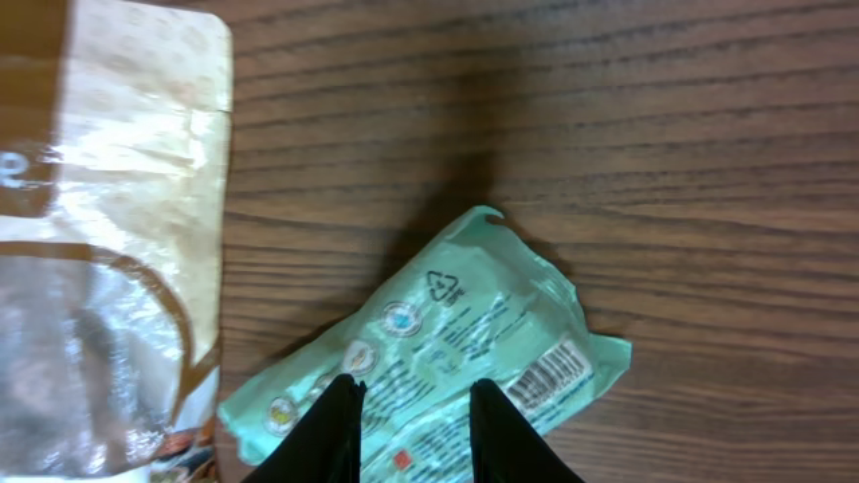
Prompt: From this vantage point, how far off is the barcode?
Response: Maybe 12.4 centimeters.

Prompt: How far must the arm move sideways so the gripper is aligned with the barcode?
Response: Something like 3.9 centimeters to the right.

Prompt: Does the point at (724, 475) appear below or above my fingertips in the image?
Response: In the image, the point at (724, 475) is below the fingertips.

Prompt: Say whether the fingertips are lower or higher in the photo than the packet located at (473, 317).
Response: The fingertips are lower in the photo.

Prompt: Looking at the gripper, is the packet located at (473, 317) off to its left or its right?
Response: Right, no doubt.

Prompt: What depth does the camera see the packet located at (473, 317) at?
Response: Depth: 12.3 centimeters.

